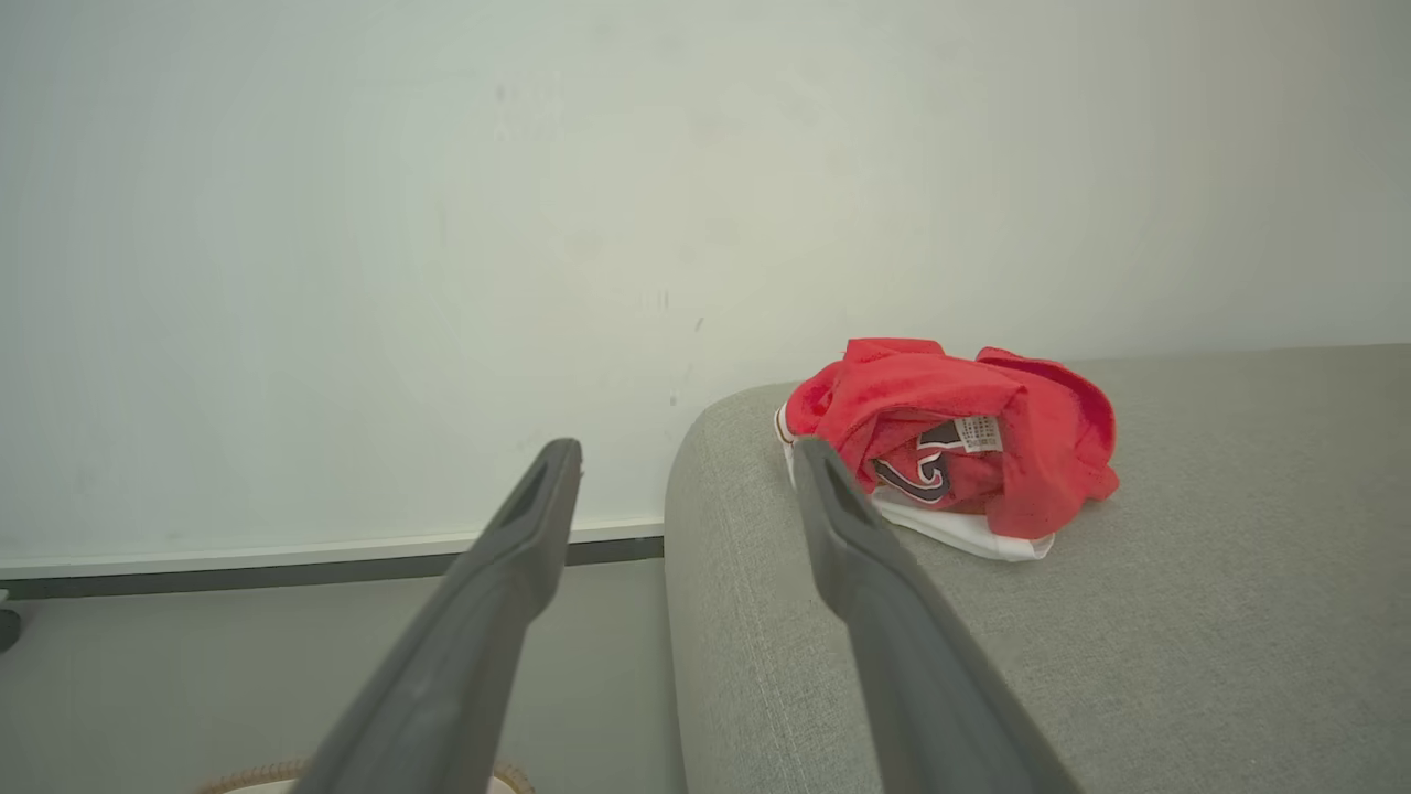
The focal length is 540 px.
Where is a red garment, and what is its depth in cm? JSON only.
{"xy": [879, 404], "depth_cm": 26.5}
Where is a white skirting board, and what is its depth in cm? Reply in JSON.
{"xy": [639, 527], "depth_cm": 74.3}
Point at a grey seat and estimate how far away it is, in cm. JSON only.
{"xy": [1197, 641], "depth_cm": 23.5}
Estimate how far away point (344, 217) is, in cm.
53.1
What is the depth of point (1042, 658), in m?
0.237
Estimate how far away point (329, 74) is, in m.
0.472
